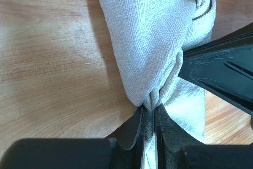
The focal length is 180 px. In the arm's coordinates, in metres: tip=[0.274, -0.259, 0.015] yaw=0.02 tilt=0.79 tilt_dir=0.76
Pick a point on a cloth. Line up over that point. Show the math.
Cloth: at (155, 36)
Spot straight below the gripper: (145, 103)
Gap right in the image ≈ -0.008 m, after correcting for the viewing angle (in raw pixels, the point is right of the landing spot)
Gap up in the image ≈ 0.058 m
Image right, in the arm's axes = (cos(yaw), sin(yaw)) = (cos(0.02), sin(0.02)) = (1.000, 0.020)
Image up, in the arm's axes = (-sin(yaw), cos(yaw)) = (-0.020, 1.000)
Move = gap right × image right + gap up × image up = -0.008 × (1.000, 0.020) + 0.058 × (-0.020, 1.000) = (-0.009, 0.058) m
Target = tip + move = (0.274, -0.259) + (-0.009, 0.058) = (0.265, -0.201) m
Distance to move = √((-0.009)² + 0.058²) = 0.059 m
Lined up before moving (within 0.02 m)? 0.059 ≥ 0.02, so no
